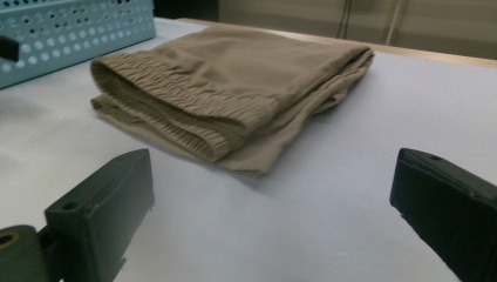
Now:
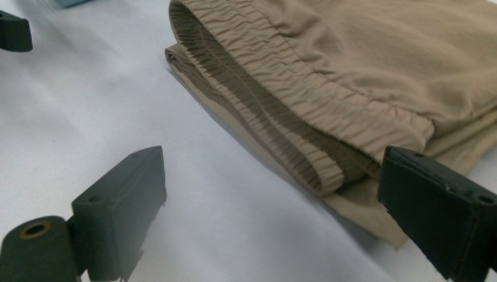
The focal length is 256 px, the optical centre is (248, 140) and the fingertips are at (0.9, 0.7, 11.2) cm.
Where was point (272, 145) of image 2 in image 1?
[179, 140]
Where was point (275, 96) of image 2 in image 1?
[173, 105]
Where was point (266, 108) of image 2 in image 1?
[171, 117]
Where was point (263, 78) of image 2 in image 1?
[163, 96]
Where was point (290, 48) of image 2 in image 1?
[185, 80]
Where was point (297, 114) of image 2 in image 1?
[188, 111]
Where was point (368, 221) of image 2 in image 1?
[248, 165]
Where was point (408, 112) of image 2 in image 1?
[262, 97]
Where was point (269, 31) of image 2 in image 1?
[168, 71]
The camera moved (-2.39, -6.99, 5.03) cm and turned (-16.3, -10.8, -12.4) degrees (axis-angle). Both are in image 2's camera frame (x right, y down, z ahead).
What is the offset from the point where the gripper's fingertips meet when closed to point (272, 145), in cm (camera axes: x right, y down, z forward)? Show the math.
In image 1: (179, 140)
Lens distortion: small
With the camera's turn undone = (179, 140) rotated by (16.3, 10.8, 12.4) degrees = (236, 57)
Disparity in y = 57 - 145 = -88 px
Pixels from centre = 57 - 140 = -83 px
Depth = (focal length * move down - pixels from centre * move ahead) / disparity = (256 * (-6.99) - (-83) * 5.03) / (-88) = (-1789.44 - (-417.49)) / (-88) = -1371.95 / (-88) = 15.6 cm
Right of the camera = (x - centre x) * depth / focal length = (272 - 248) * 15.6 / 256 = 1.5 cm
Down from the camera = (y - centre y) * depth / focal length = (145 - 140) * 15.6 / 256 = 0.3 cm
Offset = (right, down, depth) - fingertips = (1.5, 0.3, 15.6) - (0.9, 0.7, 11.2) = (0.6, -0.4, 4.4) cm
Between the fingers? no
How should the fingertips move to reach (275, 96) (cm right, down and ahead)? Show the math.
In image 1: (173, 105)
Lens distortion: small
With the camera's turn undone = (173, 105) rotated by (16.3, 10.8, 12.4) degrees = (237, 17)
Disparity in y = 17 - 96 = -79 px
Pixels from centre = 17 - 140 = -123 px
Depth = (focal length * move down - pixels from centre * move ahead) / disparity = (256 * (-6.99) - (-123) * 5.03) / (-79) = (-1789.44 - (-618.69)) / (-79) = -1170.75 / (-79) = 14.8 cm
Right of the camera = (x - centre x) * depth / focal length = (275 - 248) * 14.8 / 256 = 1.6 cm
Down from the camera = (y - centre y) * depth / focal length = (96 - 140) * 14.8 / 256 = -2.5 cm
Offset = (right, down, depth) - fingertips = (1.6, -2.5, 14.8) - (0.9, 0.7, 11.2) = (0.7, -3.2, 3.6) cm
Between the fingers? no
